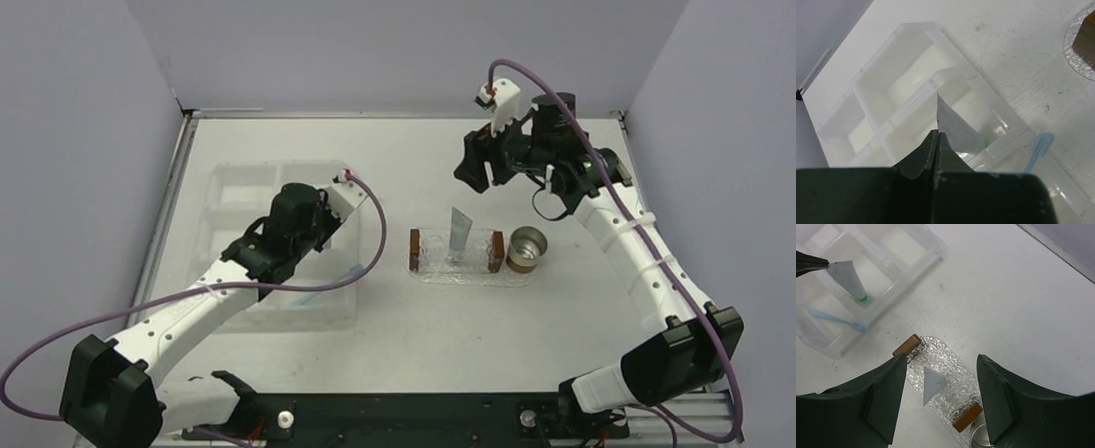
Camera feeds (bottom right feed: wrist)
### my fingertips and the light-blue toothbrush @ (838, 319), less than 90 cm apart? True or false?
True

